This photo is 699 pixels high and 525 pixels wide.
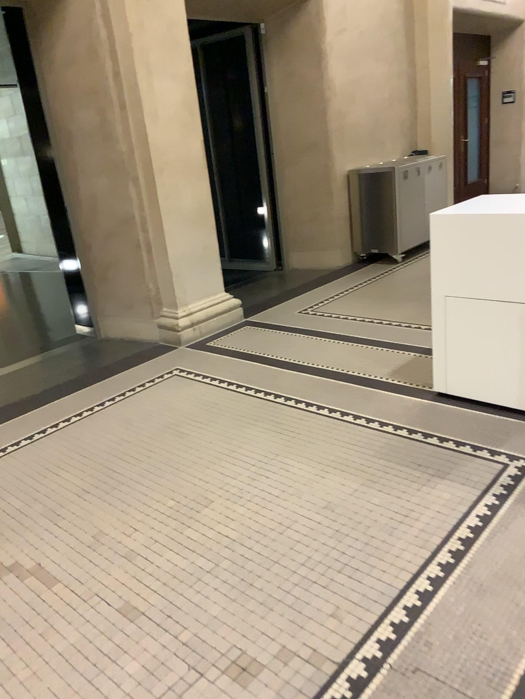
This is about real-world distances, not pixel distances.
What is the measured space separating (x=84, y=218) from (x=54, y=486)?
2.48m

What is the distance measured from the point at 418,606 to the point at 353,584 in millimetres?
225

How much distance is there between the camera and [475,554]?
2020mm

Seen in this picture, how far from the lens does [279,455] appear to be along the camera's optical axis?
9.22 ft

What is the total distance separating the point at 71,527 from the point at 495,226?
231cm

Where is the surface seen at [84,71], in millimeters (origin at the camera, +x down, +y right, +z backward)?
(-1927, -1254, -4145)

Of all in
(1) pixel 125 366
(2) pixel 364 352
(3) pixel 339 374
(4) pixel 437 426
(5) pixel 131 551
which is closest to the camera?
(5) pixel 131 551

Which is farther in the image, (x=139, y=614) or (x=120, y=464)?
(x=120, y=464)

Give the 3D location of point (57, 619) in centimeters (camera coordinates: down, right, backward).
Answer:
(94, -69, -197)

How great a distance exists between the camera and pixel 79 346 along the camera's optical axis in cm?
480

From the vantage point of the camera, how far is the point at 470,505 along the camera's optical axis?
7.43 feet

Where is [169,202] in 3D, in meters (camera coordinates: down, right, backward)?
(-1.06, -0.69, -4.40)

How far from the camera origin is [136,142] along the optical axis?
13.8 ft

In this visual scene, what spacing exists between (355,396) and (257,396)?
587 millimetres

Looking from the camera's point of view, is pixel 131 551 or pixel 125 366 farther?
pixel 125 366

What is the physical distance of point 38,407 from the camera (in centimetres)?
369

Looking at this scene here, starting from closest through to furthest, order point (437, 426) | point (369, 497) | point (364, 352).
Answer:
point (369, 497) → point (437, 426) → point (364, 352)

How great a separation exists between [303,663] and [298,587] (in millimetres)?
307

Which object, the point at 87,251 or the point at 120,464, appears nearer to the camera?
the point at 120,464

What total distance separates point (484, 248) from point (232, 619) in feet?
6.43

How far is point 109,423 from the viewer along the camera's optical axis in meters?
3.38

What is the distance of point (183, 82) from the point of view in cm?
424

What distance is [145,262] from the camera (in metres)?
4.56
